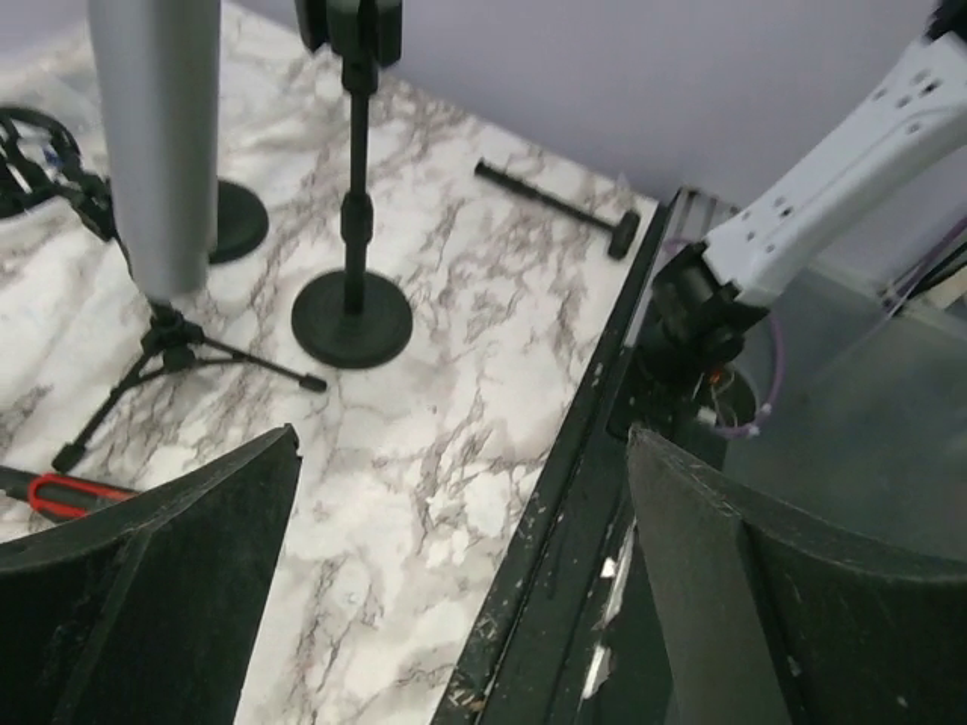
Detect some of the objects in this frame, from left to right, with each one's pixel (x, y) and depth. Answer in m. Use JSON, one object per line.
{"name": "red and black tool", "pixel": [58, 497], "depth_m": 0.403}
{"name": "black tripod", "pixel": [169, 336], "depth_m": 0.432}
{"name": "black camera stand", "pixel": [169, 342], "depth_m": 0.435}
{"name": "black tripod", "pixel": [352, 316], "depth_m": 0.538}

